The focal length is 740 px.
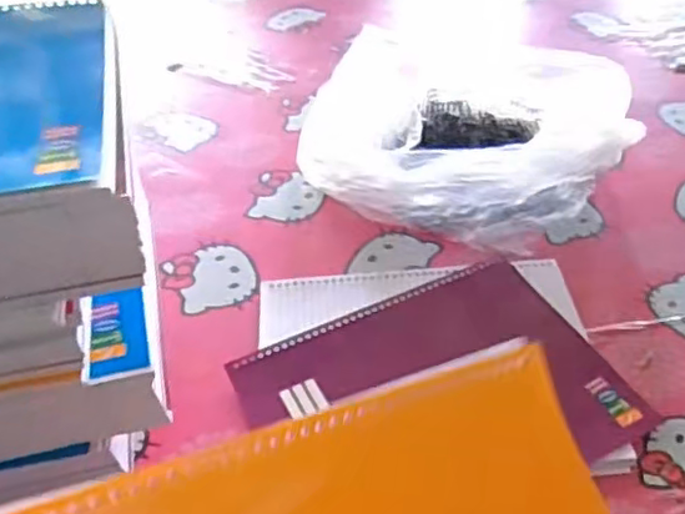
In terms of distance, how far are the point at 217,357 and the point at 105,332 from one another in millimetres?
143

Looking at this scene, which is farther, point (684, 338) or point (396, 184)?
point (396, 184)

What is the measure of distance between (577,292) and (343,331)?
0.196m

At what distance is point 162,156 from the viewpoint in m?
0.772

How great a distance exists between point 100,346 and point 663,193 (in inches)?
20.99

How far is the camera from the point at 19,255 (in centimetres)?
36.3

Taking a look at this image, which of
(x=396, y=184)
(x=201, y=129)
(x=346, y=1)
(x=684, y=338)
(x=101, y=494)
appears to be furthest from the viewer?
(x=346, y=1)

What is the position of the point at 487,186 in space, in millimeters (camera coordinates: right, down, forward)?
(128, -62, 636)

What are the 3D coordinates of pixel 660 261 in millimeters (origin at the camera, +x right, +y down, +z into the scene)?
(283, 4, 628)

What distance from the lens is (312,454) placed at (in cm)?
29.6

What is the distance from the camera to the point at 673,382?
20.63 inches

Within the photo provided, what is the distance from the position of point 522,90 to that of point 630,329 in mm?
309

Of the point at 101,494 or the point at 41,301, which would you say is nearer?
the point at 101,494

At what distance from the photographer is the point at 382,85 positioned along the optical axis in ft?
2.420

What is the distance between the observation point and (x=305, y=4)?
3.464ft

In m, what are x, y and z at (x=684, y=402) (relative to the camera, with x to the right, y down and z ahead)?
(0.247, 0.105, 0.509)

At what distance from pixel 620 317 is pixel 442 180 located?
0.184 meters

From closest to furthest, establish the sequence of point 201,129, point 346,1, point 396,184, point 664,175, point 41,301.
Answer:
point 41,301 < point 396,184 < point 664,175 < point 201,129 < point 346,1

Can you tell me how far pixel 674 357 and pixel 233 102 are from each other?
0.547 m

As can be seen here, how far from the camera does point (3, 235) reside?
355 millimetres

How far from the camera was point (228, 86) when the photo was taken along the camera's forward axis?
88.5 cm

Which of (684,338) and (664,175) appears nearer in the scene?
(684,338)

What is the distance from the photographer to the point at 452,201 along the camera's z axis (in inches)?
25.16
